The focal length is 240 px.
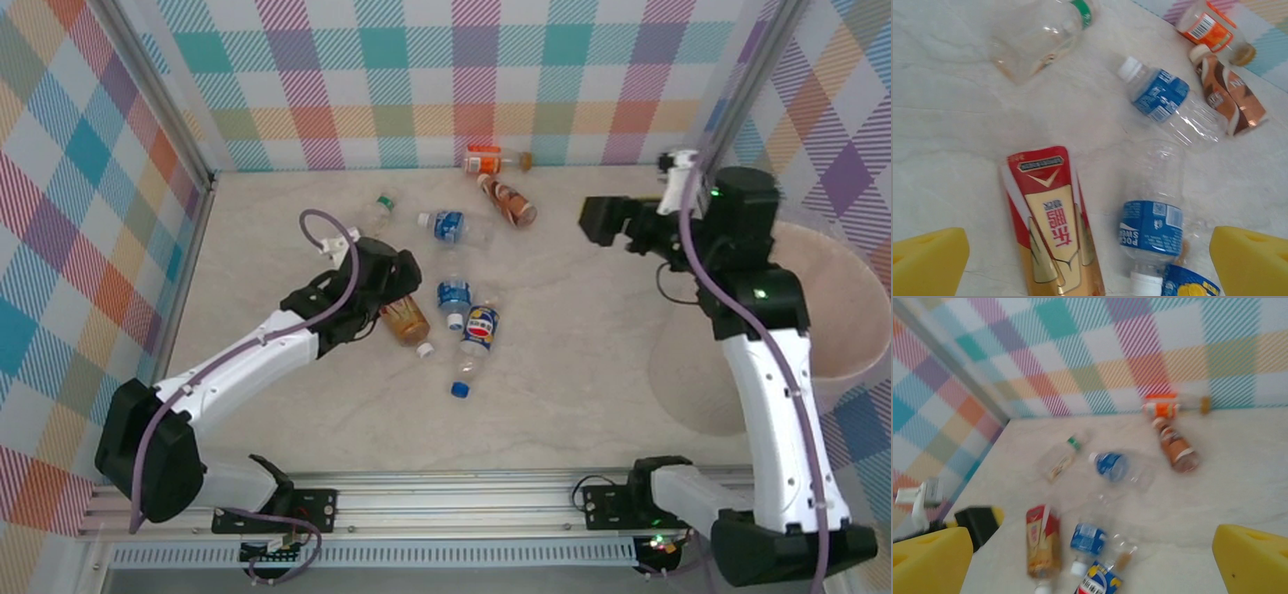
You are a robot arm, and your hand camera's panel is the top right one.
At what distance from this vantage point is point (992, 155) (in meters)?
0.254

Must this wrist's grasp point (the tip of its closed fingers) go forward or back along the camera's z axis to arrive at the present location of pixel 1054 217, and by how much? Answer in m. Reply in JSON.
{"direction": "forward", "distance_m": 0.101}

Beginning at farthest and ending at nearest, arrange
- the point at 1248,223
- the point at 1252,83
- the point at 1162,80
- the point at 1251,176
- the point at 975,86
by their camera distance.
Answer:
the point at 1252,83, the point at 1251,176, the point at 1248,223, the point at 1162,80, the point at 975,86

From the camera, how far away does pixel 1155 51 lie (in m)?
0.406

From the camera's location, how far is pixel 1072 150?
0.290 metres

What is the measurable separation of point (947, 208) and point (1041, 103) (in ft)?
0.495

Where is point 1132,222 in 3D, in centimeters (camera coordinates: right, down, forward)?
(4.6, 7.3, 24.2)

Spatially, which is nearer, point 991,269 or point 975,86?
point 991,269

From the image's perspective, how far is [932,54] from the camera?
0.862ft

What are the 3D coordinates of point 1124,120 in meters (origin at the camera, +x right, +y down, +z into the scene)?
(0.052, -0.038, 0.334)

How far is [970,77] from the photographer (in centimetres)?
27.1

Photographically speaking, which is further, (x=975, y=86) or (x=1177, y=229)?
(x=975, y=86)

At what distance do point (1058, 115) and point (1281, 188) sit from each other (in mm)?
407

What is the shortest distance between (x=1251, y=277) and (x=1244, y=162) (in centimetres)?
39.2

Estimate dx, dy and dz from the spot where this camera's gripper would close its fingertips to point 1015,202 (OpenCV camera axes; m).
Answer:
(-0.057, 0.007, 0.100)

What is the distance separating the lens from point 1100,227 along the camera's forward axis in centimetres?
27.3

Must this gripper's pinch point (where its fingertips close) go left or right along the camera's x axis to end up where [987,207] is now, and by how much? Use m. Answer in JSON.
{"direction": "left", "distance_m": 0.098}

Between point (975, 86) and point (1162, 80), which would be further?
point (1162, 80)

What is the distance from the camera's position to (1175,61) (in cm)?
41.7

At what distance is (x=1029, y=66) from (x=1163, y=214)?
0.207 m

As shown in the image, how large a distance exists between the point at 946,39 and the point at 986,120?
0.356 ft

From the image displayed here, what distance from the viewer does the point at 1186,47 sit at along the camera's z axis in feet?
1.452

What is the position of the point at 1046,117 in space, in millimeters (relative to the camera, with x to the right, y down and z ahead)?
(-48, -38, 291)

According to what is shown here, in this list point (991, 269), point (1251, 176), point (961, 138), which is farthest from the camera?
point (1251, 176)

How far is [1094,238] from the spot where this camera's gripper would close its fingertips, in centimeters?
18.5

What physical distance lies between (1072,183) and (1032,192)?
0.117 ft

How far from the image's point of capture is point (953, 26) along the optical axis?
283 mm
